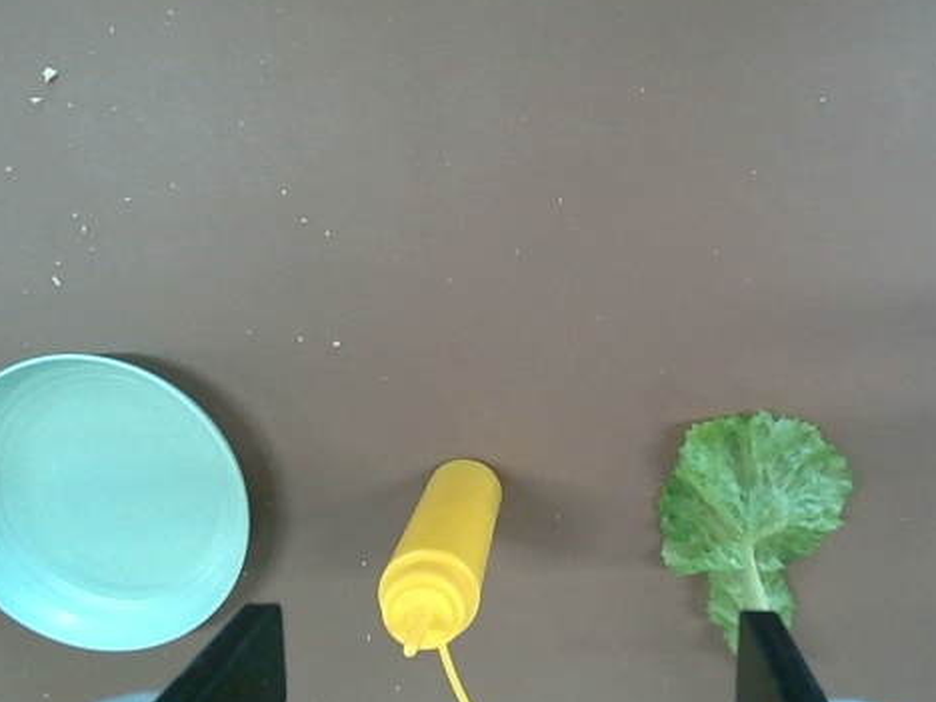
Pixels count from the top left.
Prompt: If the yellow squeeze bottle located at (x=429, y=591) and the lettuce leaf traded places, would the lettuce leaf then be on the left or right of the yellow squeeze bottle located at (x=429, y=591) in the photo?
Response: left

Prompt: An arrow in the image starts at the lettuce leaf and ends at the yellow squeeze bottle located at (x=429, y=591). Ignoring vertical movement, which way does it point, right or left?
Response: left

